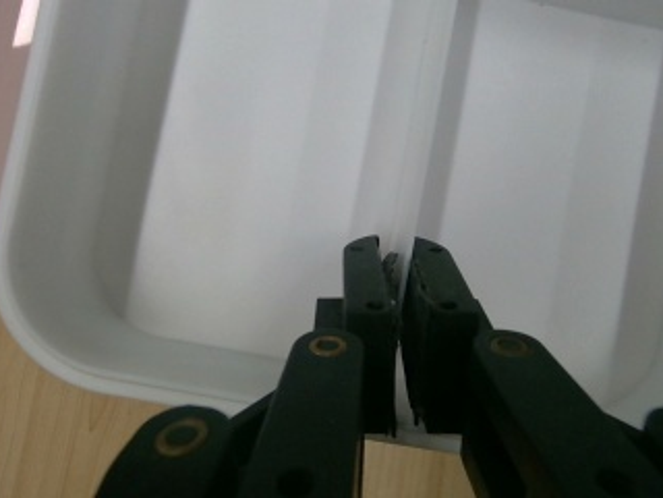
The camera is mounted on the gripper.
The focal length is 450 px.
Input: the spot at pixel column 442, row 472 further than 0.6 m from cam
Output: No
Input: What's the depth of the spot at pixel column 5, row 467 in this frame? (in m) Answer in a sentence.
Output: By my estimate, the spot at pixel column 5, row 467 is 0.316 m from the camera.
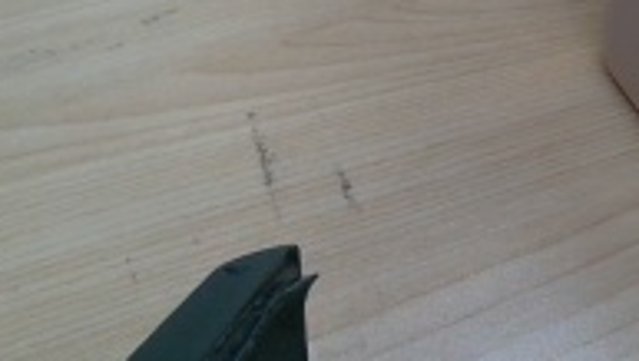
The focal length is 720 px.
Input: the spot at pixel column 84, row 14 further than 0.1 m from cam
Output: Yes
Input: What's the depth of the spot at pixel column 183, row 31 in this frame? (in m) Answer in a sentence.
Output: By my estimate, the spot at pixel column 183, row 31 is 0.264 m from the camera.
